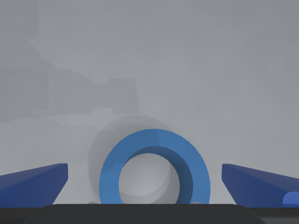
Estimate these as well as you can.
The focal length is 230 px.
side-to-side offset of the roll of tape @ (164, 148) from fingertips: Right by 2.1 cm.
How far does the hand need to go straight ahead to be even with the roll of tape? 10.2 cm.
